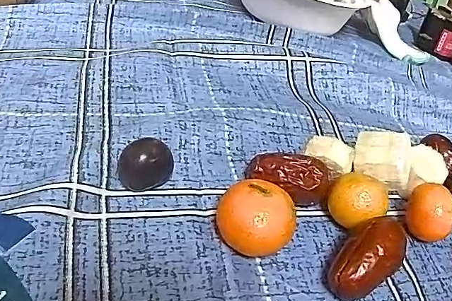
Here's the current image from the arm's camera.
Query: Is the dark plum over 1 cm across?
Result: yep
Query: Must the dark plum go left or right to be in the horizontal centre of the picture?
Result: right
